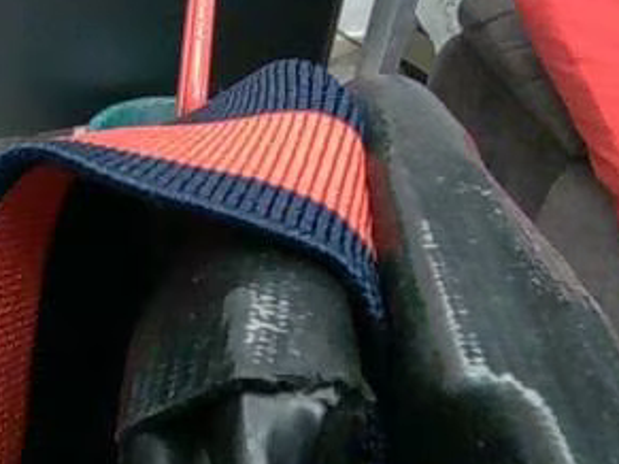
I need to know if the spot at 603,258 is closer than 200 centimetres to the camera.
yes
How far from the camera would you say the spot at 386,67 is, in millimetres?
614
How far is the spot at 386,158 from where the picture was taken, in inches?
2.9
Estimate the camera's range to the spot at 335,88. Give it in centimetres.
7.9
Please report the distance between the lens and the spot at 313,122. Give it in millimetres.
72
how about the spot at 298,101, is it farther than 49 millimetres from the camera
yes
